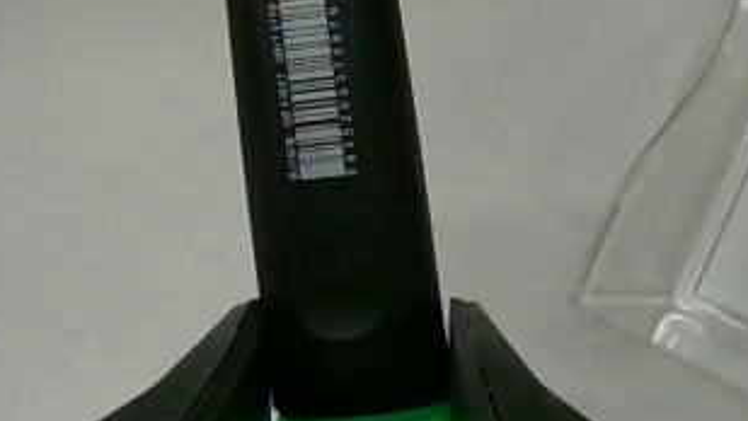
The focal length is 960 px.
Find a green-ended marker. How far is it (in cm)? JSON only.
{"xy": [320, 59], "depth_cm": 13.2}
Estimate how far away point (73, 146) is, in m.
0.410
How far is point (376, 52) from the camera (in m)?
0.133
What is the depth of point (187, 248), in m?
0.377
